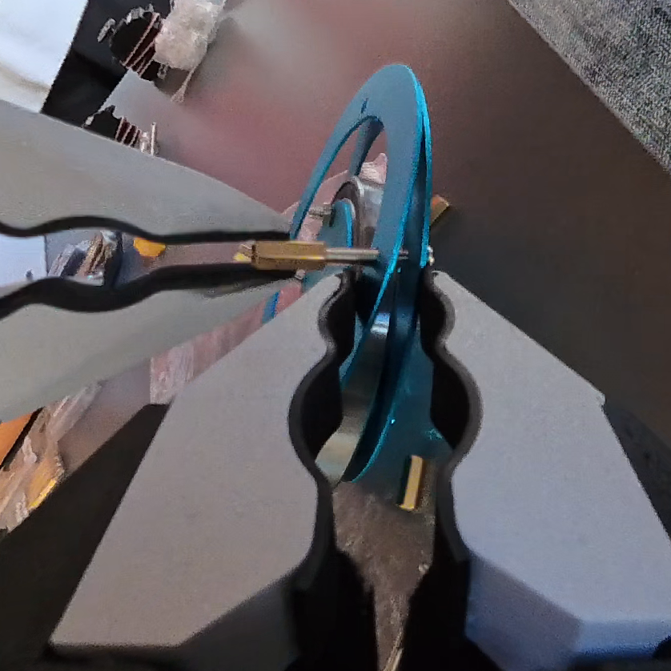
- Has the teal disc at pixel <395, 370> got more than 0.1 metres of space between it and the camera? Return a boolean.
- true
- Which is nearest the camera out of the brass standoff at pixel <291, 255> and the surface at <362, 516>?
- the brass standoff at pixel <291, 255>
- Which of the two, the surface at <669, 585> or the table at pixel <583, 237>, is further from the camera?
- the table at pixel <583, 237>
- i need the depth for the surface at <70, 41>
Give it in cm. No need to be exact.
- 80 centimetres
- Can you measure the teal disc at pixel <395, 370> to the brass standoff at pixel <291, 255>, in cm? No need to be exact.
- 3 centimetres
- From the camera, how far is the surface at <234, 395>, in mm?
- 99 millimetres
